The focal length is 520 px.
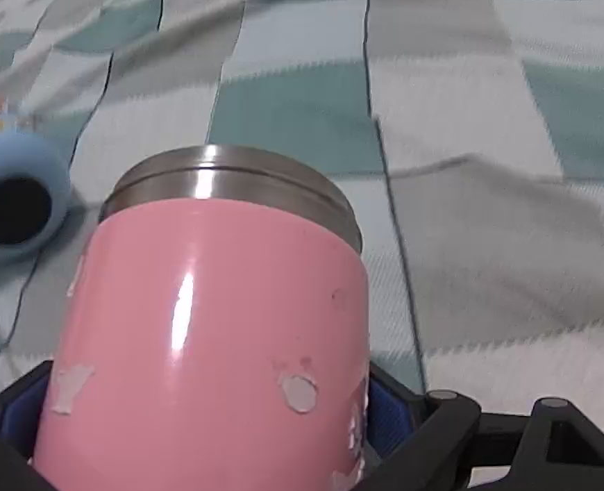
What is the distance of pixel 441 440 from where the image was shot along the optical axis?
0.080 m

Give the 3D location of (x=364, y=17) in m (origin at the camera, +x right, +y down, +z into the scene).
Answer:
(0.051, -0.166, 0.353)

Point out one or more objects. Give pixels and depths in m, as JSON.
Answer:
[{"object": "pink cup", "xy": [212, 342], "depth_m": 0.090}]

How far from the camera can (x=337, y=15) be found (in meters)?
0.362

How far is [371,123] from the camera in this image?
0.283 metres

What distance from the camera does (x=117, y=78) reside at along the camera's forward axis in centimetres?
37.4

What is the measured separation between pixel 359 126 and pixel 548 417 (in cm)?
21.9

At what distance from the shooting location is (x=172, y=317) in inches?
3.57

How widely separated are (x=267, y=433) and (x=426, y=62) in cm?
27.9

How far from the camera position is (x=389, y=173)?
0.843ft

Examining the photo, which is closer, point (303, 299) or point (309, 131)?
point (303, 299)

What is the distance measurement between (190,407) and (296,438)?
0.065ft

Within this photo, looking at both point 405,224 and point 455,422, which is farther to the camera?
point 405,224

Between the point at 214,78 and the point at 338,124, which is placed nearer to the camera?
the point at 338,124

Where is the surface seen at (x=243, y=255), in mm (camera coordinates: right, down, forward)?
(-11, 2, 100)

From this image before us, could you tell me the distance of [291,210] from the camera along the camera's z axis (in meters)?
0.111

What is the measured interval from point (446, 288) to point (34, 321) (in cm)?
20.3

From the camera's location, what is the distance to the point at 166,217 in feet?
0.335
